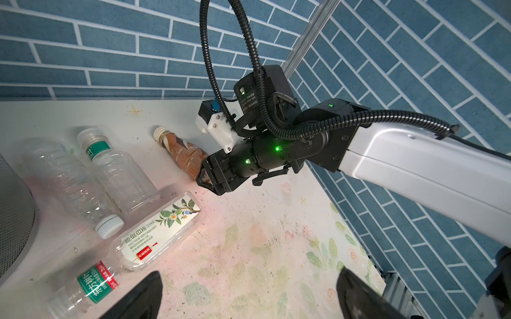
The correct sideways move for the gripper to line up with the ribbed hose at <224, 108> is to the left.
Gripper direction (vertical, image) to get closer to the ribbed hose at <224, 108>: up.
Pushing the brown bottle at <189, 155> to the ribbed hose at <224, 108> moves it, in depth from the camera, closer
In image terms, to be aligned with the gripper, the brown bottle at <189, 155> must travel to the right.
